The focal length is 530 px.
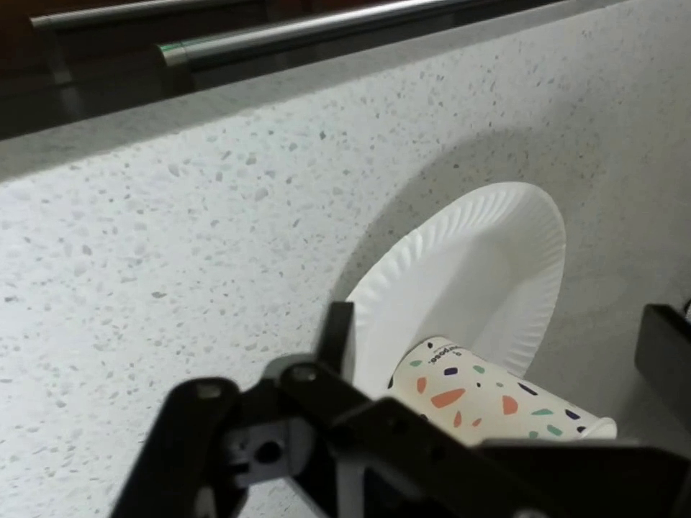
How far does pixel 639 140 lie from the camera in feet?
1.33

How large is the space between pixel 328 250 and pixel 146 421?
10.4 centimetres

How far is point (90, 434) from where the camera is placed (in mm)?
209

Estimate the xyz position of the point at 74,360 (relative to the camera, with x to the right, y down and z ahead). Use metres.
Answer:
(-0.093, 0.035, 0.192)

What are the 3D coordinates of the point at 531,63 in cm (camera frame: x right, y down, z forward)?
(10.2, -10.8, 28.2)

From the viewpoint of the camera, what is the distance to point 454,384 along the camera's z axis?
288 mm

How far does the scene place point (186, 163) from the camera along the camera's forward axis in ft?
0.61

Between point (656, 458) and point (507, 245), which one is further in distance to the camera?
point (507, 245)

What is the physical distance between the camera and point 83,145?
17.0 cm

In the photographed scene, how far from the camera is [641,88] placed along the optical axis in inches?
14.77

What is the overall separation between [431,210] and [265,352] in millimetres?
112

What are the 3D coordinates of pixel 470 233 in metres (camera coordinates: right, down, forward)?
(0.074, -0.015, 0.305)

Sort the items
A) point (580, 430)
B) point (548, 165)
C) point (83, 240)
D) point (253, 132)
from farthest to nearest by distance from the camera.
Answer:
point (548, 165) > point (580, 430) > point (253, 132) > point (83, 240)

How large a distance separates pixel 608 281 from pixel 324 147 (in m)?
0.38

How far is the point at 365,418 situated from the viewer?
92mm

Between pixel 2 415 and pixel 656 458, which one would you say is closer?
pixel 656 458

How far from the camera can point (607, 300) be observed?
0.51 meters

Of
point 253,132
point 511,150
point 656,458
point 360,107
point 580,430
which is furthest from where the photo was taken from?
point 511,150

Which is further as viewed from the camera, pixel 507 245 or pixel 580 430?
pixel 507 245

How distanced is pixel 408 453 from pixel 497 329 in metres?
0.31

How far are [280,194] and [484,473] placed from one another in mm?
158

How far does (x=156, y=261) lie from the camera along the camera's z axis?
196mm

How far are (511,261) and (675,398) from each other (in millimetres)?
224
